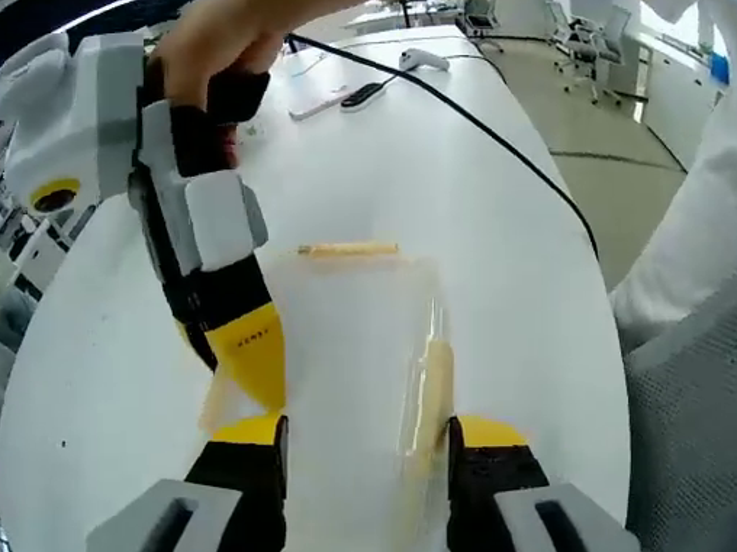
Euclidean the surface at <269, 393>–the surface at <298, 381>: 3.6in
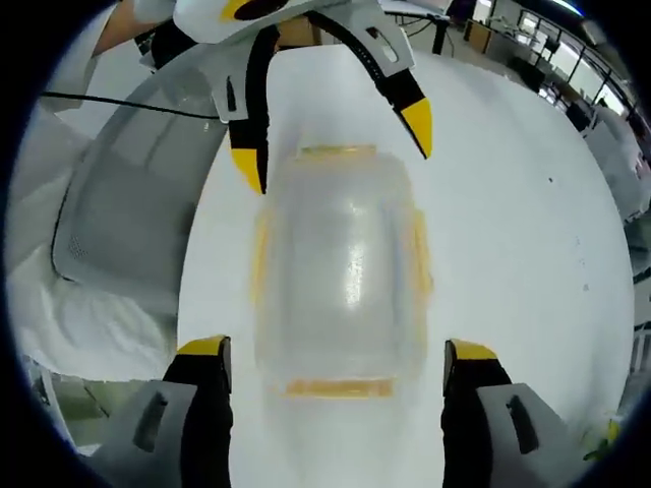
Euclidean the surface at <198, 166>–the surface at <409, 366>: 15.7in
